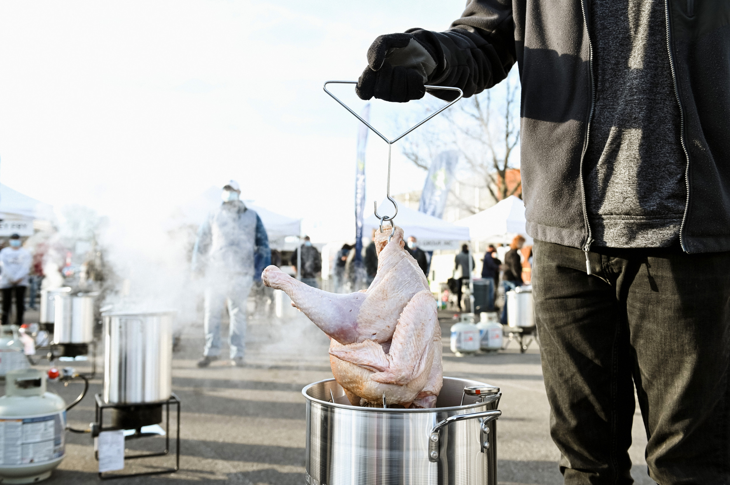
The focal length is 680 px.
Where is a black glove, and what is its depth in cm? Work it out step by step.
Position in the image: (399, 66)
Opposite edges: (358, 95), (437, 40)
Apparent size = sqrt((437 - 358)^2 + (95 - 40)^2) = 96 px
True size ≈ 18.5 cm
Depth = focal length * true size / apparent size = 680 * 18.5 / 96 = 131.0 cm
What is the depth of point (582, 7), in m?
1.31
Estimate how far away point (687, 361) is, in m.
1.22
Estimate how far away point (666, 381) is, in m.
1.25
